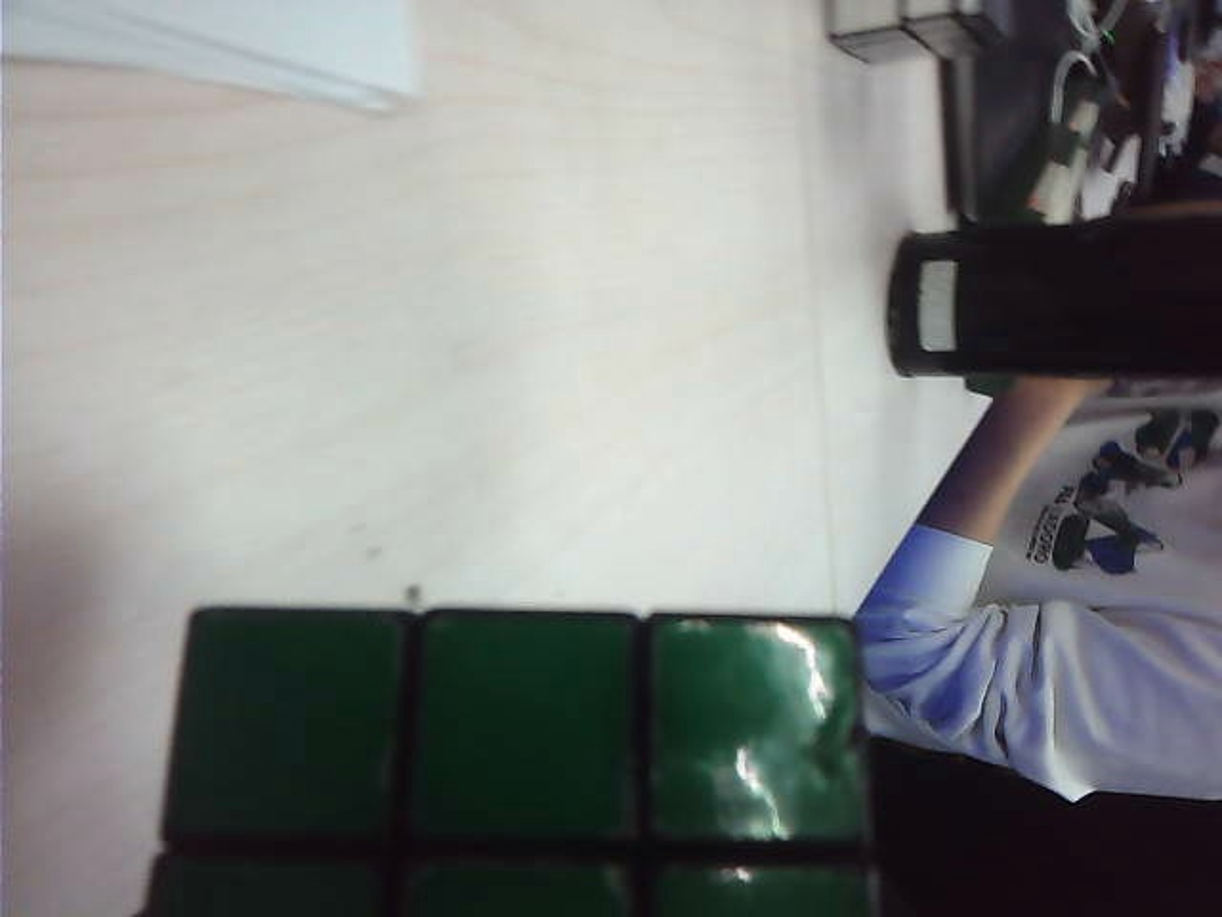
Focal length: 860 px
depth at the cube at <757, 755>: 7.6 centimetres.
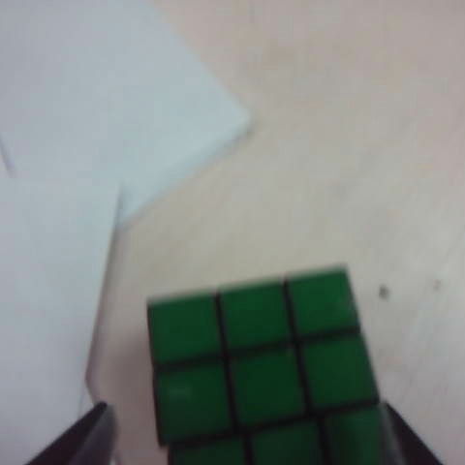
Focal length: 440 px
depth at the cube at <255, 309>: 11.9 centimetres.
